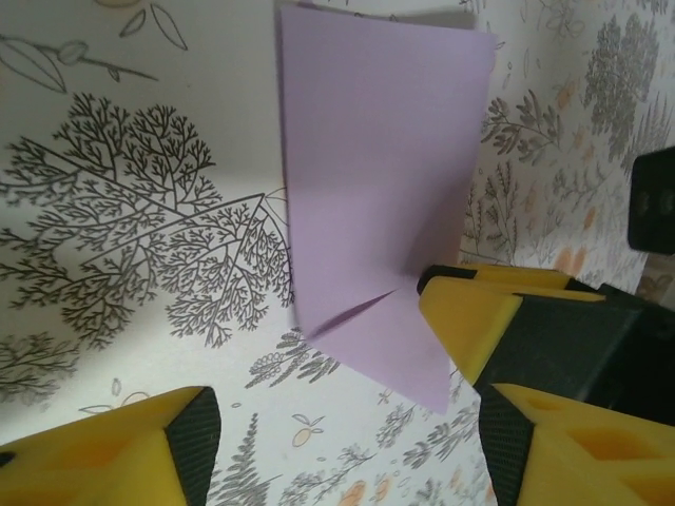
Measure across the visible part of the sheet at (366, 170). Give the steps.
Real size ≈ 12.7 cm
Edge pixels: (341, 362), (387, 21)
Apparent size = √((387 − 341)² + (362 − 21)²) = 344 px
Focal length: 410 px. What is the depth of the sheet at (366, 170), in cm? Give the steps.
Depth = focal length × real size / apparent size = 410 × 12.7 / 344 = 15.1 cm
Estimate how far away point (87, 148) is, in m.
0.09
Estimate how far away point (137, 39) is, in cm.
8.8
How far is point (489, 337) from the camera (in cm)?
13.8
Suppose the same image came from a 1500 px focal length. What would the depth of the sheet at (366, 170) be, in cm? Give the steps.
Depth = focal length × real size / apparent size = 1500 × 12.7 / 344 = 55.4 cm
